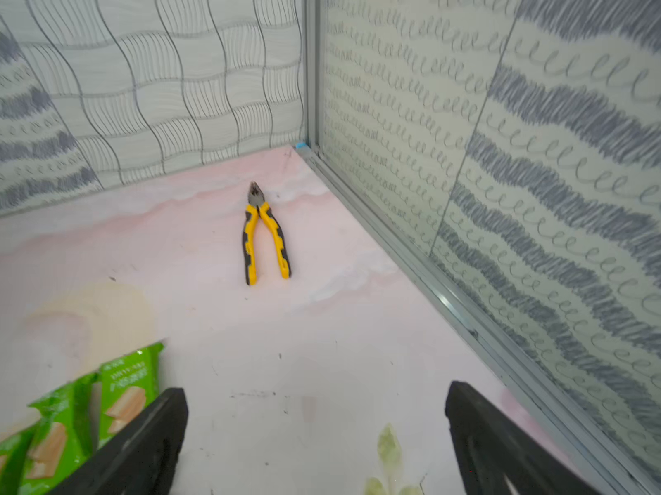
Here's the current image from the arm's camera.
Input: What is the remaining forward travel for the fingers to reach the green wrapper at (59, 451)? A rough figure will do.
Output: 5 centimeters
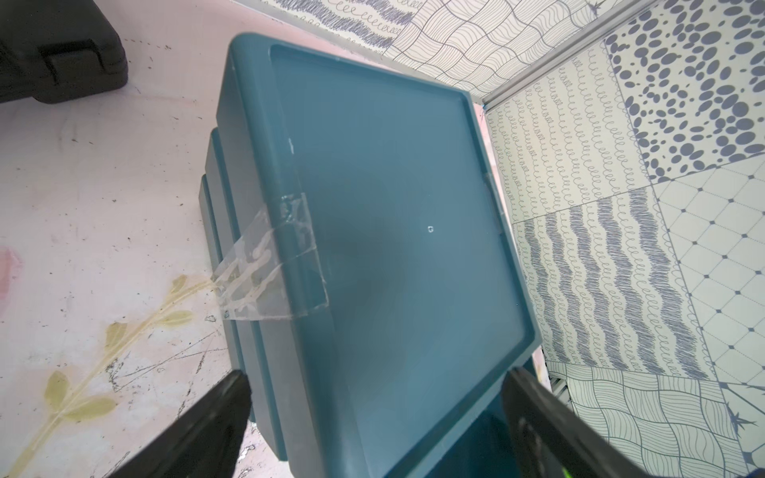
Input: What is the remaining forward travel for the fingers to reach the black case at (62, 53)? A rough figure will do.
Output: 18 centimeters
